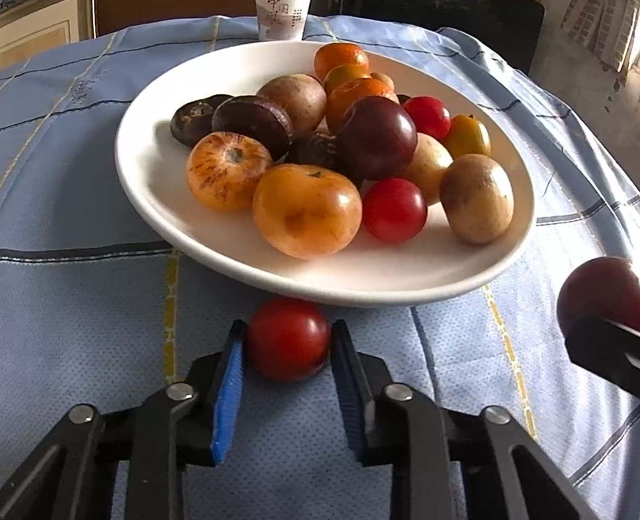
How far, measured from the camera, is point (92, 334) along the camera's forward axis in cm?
11.7

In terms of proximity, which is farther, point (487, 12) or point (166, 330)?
point (487, 12)

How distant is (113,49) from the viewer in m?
0.306

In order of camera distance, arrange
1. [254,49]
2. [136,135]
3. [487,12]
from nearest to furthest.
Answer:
1. [136,135]
2. [254,49]
3. [487,12]

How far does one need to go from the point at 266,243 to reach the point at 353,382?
3.07 inches

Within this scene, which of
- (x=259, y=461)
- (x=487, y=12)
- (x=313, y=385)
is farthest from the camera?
(x=487, y=12)

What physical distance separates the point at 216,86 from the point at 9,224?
17.9cm

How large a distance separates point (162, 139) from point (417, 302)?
0.552ft

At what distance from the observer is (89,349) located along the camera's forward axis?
0.371 ft

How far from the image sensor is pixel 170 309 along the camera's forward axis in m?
0.131

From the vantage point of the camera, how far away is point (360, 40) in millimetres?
380

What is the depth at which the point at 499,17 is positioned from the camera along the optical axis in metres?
0.946

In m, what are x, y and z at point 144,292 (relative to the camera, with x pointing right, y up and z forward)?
(-0.079, -0.015, 0.133)

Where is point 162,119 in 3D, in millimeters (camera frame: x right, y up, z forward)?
(-99, 90, 178)

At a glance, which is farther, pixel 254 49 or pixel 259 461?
pixel 254 49

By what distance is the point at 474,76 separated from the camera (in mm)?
366

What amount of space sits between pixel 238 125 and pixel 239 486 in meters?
0.157

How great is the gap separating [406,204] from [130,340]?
13.4 cm

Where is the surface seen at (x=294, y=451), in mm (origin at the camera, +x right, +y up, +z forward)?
(-8, -71, 107)

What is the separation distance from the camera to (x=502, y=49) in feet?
3.478

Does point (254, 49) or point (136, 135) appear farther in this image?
point (254, 49)

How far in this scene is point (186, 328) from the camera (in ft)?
0.420

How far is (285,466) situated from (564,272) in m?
0.211
